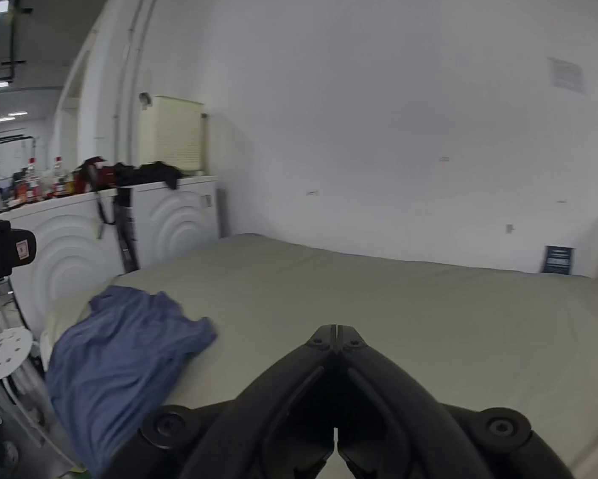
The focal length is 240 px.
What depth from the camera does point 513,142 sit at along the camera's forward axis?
68.4 cm

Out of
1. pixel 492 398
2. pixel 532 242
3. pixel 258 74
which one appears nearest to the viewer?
pixel 492 398

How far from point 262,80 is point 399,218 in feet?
3.612

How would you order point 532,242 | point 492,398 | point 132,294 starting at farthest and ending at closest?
1. point 532,242
2. point 132,294
3. point 492,398

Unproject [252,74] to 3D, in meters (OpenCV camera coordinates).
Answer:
(-0.321, -0.982, 1.231)

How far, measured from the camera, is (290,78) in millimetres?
1122

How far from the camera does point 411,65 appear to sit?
816 millimetres

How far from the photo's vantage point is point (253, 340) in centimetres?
53.5

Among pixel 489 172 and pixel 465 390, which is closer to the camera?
pixel 465 390

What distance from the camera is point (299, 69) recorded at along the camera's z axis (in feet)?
3.560

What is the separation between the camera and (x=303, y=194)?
1.252 meters

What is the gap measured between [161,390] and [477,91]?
142.5 cm

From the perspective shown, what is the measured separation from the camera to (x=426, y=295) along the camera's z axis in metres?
0.676

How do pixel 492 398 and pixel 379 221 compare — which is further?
pixel 379 221

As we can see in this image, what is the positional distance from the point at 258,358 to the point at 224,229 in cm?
125.4

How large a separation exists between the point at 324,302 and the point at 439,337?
0.332m

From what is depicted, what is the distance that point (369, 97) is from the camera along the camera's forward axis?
3.143ft

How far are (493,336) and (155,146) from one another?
1.678 m

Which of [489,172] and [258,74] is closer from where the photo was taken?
[489,172]

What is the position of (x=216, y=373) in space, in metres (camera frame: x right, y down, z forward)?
(-0.175, 0.270, 0.430)

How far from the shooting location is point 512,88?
24.04 inches

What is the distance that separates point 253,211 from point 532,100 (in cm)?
159.4

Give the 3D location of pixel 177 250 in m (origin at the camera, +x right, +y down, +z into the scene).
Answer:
(-0.648, 0.064, 1.190)
